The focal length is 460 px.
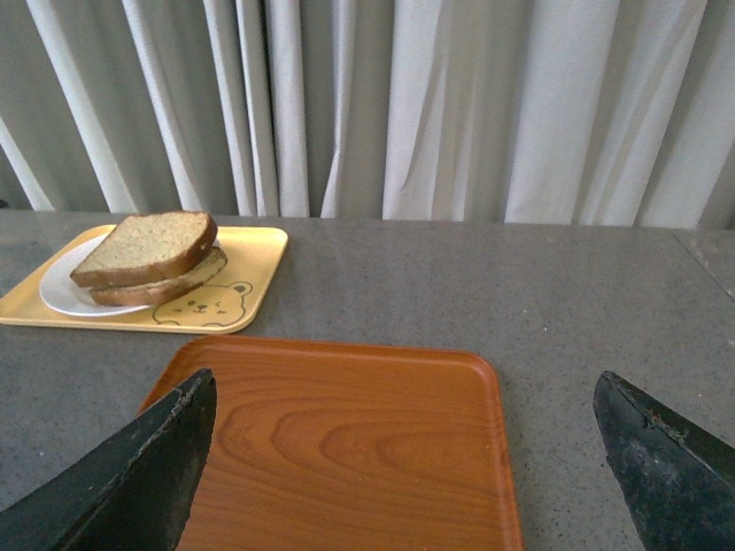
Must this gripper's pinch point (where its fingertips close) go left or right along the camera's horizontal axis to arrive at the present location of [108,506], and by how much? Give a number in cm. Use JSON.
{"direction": "left", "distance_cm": 4.4}

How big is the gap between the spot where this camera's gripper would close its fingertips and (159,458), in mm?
50

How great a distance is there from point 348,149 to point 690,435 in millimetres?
621

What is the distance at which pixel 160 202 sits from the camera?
2.475 ft

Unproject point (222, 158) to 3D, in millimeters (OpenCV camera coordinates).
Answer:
(-221, -185, 692)

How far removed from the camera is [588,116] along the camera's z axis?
55.6 cm

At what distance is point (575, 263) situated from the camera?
0.592m

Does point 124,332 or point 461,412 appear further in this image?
point 124,332

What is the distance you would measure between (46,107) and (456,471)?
0.753m

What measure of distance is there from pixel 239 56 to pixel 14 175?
1.471 feet

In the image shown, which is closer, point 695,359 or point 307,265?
point 695,359

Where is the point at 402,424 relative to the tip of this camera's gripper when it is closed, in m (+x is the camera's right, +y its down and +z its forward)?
(0.021, 0.097, 0.280)

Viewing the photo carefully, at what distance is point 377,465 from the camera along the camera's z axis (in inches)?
13.76

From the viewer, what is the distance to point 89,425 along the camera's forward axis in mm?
391

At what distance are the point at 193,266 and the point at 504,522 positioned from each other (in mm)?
389

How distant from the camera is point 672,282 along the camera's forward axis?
551 millimetres

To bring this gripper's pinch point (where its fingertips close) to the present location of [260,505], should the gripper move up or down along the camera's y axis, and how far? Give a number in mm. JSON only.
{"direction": "down", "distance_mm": 138}

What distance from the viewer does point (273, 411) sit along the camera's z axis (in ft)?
1.291

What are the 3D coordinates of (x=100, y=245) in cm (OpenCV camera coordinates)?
(-31.7, -4.3, 53.9)

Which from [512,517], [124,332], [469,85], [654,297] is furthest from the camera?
[469,85]

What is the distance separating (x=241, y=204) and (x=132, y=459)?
0.677 metres

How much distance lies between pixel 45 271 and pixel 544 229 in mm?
682

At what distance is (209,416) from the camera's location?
0.095 meters

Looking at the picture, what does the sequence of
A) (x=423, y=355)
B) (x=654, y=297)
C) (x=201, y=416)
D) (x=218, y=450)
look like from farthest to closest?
(x=654, y=297)
(x=423, y=355)
(x=218, y=450)
(x=201, y=416)

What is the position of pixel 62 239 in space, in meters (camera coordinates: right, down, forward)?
(-0.449, -0.061, 0.667)

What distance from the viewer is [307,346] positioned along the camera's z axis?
0.455 meters

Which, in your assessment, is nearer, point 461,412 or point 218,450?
point 218,450
